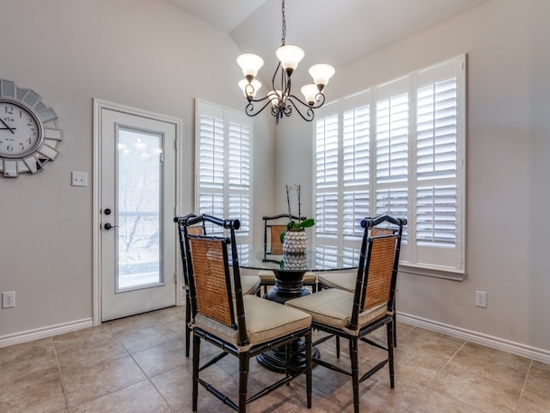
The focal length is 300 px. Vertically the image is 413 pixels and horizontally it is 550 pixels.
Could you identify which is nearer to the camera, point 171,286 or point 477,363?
point 477,363

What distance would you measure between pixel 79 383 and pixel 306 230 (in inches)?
103

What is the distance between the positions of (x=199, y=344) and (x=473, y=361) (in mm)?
1972

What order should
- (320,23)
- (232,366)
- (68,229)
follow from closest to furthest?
(232,366) < (68,229) < (320,23)

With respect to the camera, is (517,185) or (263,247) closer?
(517,185)

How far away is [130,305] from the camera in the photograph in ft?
10.0

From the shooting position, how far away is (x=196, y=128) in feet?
11.5

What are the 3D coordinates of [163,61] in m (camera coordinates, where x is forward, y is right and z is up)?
(3.28, -1.19, 1.56)

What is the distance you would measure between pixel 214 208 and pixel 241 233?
20.4 inches

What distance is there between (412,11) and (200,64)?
7.48 ft

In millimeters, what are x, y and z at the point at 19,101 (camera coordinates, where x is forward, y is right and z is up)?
(2436, -2030, 832)

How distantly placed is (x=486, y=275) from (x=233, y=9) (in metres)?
3.69

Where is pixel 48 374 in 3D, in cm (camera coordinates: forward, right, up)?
(200, -149, -111)

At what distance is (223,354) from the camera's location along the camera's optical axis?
1677mm

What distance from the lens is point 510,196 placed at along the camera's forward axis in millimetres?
2303

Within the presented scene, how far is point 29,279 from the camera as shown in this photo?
2.53 metres

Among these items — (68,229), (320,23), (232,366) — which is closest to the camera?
(232,366)

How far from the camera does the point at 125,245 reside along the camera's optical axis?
3.05 metres

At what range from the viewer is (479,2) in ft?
8.02

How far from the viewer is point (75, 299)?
2.74 metres

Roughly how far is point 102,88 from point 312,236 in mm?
2706

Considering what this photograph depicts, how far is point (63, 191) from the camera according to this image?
8.78ft

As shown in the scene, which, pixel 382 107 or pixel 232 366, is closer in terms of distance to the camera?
pixel 232 366
